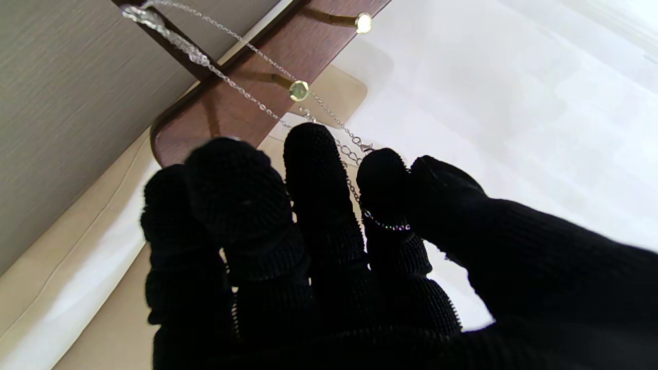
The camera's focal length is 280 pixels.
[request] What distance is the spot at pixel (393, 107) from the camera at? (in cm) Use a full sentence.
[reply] The range from the camera to the spot at pixel (393, 107) is 33.0 cm.
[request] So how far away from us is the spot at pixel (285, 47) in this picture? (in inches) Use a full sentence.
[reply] The estimated depth of the spot at pixel (285, 47) from the camera is 5.8 in.
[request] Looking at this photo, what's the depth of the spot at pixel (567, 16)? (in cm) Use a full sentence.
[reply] Relative to the camera, the spot at pixel (567, 16) sits at a depth of 37.0 cm.
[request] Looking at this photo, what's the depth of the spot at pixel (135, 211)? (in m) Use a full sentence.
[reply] The distance between the lens and the spot at pixel (135, 211) is 0.324 m.
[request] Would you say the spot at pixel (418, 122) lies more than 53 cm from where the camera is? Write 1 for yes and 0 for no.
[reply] 0
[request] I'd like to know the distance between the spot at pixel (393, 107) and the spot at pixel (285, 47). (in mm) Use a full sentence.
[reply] The segment joining the spot at pixel (393, 107) and the spot at pixel (285, 47) has a length of 207 mm.
